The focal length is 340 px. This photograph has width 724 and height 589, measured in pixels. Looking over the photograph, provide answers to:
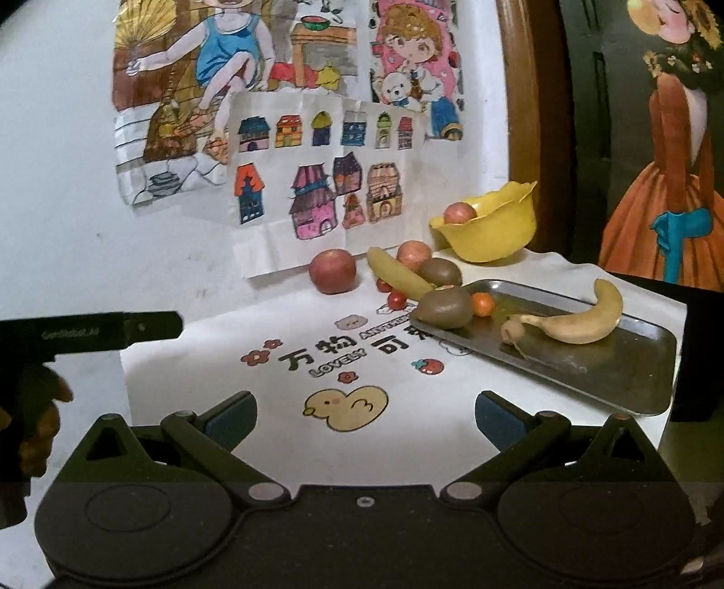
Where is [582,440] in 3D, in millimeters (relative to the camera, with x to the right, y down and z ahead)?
(58, 34, 73)

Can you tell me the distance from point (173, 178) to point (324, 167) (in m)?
0.22

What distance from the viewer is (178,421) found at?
3.10 inches

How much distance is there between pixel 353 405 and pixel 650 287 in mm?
993

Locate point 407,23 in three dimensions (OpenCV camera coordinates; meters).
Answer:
(0.078, -0.537, 0.455)

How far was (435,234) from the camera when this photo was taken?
0.67 m

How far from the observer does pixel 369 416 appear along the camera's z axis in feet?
0.86

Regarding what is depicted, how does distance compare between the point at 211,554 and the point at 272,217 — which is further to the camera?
the point at 272,217

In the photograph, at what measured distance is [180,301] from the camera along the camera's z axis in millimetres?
402

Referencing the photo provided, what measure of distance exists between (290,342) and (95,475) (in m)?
0.33

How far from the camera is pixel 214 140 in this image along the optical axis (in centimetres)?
36.0

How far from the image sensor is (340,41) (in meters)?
0.40

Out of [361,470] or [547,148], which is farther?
[547,148]

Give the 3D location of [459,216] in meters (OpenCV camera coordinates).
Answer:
(0.176, -0.180, 0.599)

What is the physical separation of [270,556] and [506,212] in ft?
1.78

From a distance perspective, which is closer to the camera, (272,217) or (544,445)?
(544,445)

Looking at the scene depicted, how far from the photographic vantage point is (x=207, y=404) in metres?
0.28

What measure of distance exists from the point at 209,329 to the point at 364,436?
0.26 metres

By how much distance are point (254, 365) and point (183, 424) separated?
0.860ft

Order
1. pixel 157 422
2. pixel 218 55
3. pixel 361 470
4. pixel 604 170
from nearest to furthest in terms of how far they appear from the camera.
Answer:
pixel 361 470 → pixel 157 422 → pixel 218 55 → pixel 604 170

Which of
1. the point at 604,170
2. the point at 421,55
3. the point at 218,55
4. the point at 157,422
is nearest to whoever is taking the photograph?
the point at 157,422

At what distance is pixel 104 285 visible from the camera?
32.8cm

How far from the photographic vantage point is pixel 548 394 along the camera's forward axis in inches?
10.44
